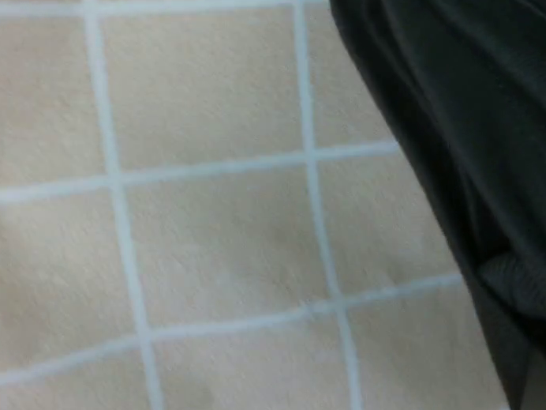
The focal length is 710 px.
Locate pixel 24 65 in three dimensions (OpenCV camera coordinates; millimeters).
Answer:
(-55, -31, 164)

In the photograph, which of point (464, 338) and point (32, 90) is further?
point (464, 338)

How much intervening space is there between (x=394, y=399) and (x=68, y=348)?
8.6 cm

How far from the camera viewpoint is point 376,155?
0.181 metres

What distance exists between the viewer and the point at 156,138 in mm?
171

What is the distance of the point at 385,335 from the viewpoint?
189 millimetres

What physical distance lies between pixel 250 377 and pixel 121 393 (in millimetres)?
31

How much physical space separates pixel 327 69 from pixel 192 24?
0.034m

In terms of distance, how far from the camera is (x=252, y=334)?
0.181 metres

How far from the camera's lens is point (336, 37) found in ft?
0.577

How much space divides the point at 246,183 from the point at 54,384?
0.065 meters

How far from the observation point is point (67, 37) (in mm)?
166

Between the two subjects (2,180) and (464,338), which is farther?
(464,338)

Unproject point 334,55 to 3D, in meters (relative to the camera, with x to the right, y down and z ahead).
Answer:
(0.015, -0.037, 0.176)

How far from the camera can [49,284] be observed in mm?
170

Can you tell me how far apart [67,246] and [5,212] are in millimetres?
15

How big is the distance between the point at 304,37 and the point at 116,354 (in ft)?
0.292

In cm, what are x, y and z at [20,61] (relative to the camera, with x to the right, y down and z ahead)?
(-5.6, -3.2, 16.4)

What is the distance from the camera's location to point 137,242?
0.566 feet

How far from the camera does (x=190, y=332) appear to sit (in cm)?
17.8
